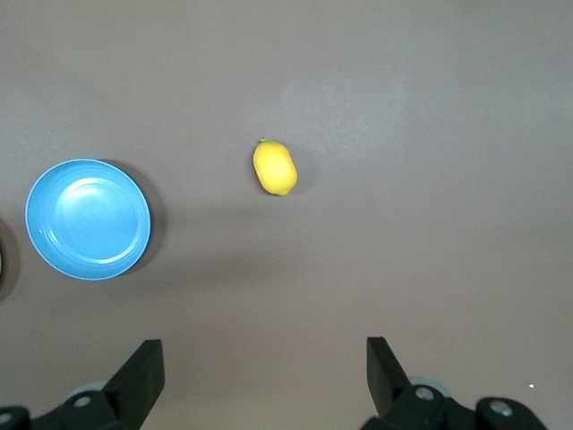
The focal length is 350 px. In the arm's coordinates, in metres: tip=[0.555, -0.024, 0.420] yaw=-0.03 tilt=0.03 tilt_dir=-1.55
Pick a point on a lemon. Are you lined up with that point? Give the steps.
Lemon: at (275, 169)
Spot straight below the gripper: (279, 216)
Gap right in the picture ≈ -0.004 m
Gap up in the picture ≈ 0.078 m
Picture right, in the arm's axes = (cos(yaw), sin(yaw)) = (cos(-0.03), sin(-0.03)) = (1.000, -0.030)
Picture up, in the arm's axes = (-sin(yaw), cos(yaw)) = (0.030, 1.000)
Move = gap right · picture right + gap up · picture up = -0.004 · (1.000, -0.030) + 0.078 · (0.030, 1.000) = (-0.002, 0.078) m
Goal = tip + move = (0.555, -0.024) + (-0.002, 0.078) = (0.553, 0.054) m
Distance to move = √((-0.002)² + 0.078²) = 0.078 m
Lined up (within 0.02 m)? 0.078 ≥ 0.02, so no
